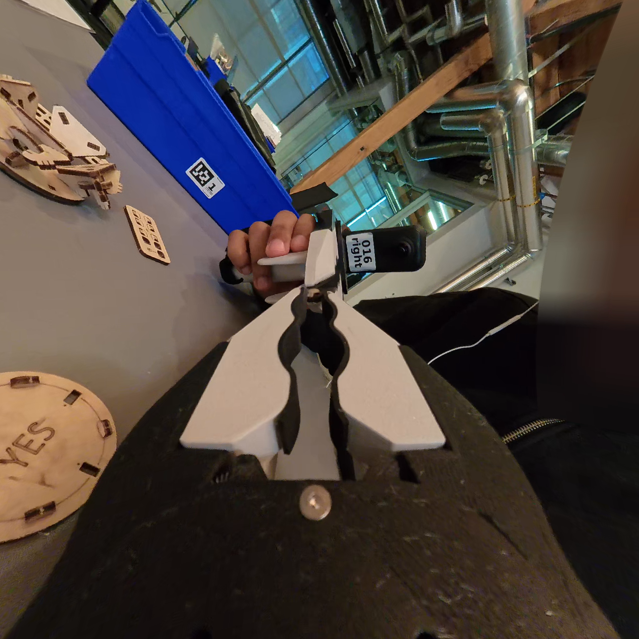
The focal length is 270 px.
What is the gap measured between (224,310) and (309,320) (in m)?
0.16

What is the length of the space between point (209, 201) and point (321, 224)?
0.24 m

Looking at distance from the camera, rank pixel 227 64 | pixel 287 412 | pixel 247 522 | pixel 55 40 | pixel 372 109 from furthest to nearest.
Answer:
1. pixel 372 109
2. pixel 227 64
3. pixel 55 40
4. pixel 287 412
5. pixel 247 522

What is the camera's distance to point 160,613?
1.50 inches

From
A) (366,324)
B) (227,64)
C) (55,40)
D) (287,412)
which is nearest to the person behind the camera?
(287,412)

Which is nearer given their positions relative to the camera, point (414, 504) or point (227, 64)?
point (414, 504)

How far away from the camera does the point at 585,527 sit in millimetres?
192

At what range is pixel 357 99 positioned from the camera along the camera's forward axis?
4.23 meters

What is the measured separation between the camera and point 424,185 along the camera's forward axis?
4038 millimetres

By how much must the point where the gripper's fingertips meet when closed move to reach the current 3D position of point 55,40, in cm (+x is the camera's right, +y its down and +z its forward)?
(-28.1, -28.2, 13.2)

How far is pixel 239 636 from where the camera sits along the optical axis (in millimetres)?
36

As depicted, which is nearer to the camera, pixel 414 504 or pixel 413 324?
pixel 414 504

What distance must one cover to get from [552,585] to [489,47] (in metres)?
3.61

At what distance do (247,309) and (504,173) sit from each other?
3.14 m

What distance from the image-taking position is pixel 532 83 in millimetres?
2507

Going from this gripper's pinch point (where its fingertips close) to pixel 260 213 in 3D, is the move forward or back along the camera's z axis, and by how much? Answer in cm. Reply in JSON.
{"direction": "forward", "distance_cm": 23.7}

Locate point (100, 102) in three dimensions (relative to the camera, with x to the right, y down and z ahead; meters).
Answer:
(-0.238, -0.236, 0.291)

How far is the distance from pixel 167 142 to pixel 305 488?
411 millimetres

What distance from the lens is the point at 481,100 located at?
2.22 meters

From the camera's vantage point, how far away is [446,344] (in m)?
0.36

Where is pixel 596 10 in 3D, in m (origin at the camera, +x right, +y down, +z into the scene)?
(1.844, -2.054, 1.784)

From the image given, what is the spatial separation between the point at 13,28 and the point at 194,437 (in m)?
0.40

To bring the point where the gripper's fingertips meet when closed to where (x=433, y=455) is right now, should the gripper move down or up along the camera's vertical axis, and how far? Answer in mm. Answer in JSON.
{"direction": "down", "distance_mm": 46}

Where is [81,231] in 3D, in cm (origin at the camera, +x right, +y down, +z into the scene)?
(-14.5, -5.4, 16.3)

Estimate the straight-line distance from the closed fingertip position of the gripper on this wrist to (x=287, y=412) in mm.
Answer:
90

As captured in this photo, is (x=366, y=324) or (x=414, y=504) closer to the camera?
(x=414, y=504)

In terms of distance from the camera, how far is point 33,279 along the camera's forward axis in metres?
0.12
